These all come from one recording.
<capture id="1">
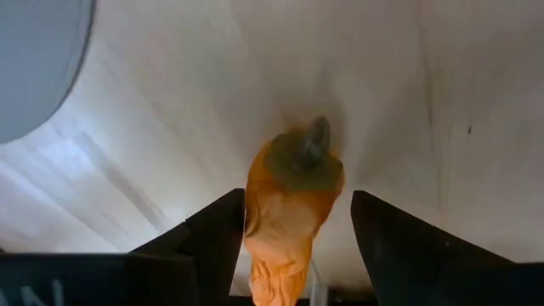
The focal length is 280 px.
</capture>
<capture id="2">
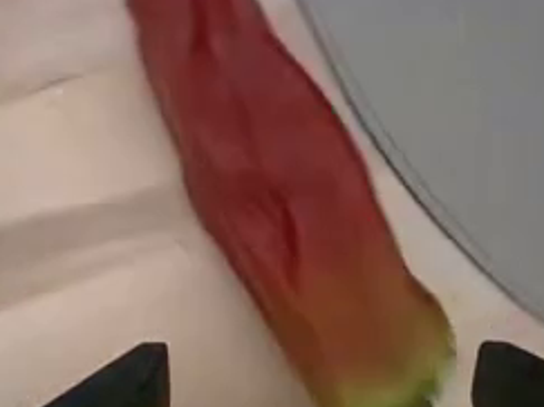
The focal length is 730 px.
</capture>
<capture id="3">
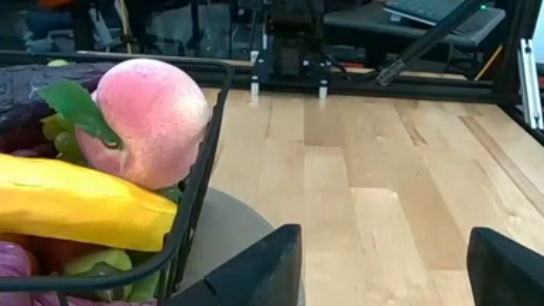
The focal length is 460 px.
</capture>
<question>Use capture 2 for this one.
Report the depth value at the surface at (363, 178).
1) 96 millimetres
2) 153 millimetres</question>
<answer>2</answer>
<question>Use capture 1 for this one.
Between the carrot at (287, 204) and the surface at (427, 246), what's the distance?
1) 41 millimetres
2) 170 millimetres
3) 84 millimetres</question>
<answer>1</answer>
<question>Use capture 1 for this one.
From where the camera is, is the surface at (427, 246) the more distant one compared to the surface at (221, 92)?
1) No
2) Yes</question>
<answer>1</answer>
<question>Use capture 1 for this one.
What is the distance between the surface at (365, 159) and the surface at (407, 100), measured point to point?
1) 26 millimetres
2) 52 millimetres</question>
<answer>1</answer>
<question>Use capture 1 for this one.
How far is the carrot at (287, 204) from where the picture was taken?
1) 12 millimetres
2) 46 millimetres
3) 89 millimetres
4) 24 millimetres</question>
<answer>3</answer>
